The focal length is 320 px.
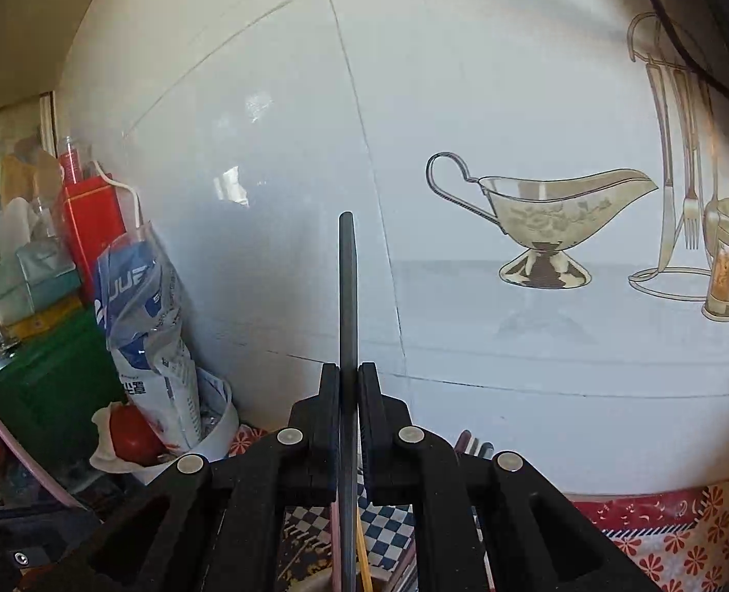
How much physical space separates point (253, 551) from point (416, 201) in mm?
180

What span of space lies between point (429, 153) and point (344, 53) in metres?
0.083

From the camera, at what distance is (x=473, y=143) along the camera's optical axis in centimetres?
15.0

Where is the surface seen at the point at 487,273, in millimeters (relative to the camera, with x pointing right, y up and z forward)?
(73, 13, 179)

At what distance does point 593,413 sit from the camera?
0.578ft

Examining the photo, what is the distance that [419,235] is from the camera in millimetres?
190

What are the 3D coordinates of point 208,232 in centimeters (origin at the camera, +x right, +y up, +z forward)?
(-15.5, 6.3, 28.5)

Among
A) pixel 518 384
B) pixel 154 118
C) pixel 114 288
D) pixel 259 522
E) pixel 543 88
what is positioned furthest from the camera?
pixel 154 118

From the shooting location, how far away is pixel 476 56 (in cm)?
12.5

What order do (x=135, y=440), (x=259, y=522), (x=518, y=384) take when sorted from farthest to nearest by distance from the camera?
(x=135, y=440), (x=518, y=384), (x=259, y=522)

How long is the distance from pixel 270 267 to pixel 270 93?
0.472 feet

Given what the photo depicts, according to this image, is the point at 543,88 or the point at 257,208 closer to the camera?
the point at 543,88

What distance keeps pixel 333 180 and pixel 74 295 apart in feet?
1.599

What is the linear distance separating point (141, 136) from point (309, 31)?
0.263 meters

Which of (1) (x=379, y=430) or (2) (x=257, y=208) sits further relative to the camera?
(2) (x=257, y=208)

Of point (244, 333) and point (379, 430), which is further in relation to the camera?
point (244, 333)

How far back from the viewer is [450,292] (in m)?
0.196

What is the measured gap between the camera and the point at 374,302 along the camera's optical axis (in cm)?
22.8

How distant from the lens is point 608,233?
0.133 m

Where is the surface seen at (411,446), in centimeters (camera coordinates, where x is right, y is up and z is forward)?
(1.3, -3.9, 7.6)

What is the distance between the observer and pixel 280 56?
0.170 m

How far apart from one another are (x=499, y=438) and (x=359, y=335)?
147 mm

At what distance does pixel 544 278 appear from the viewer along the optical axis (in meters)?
0.163
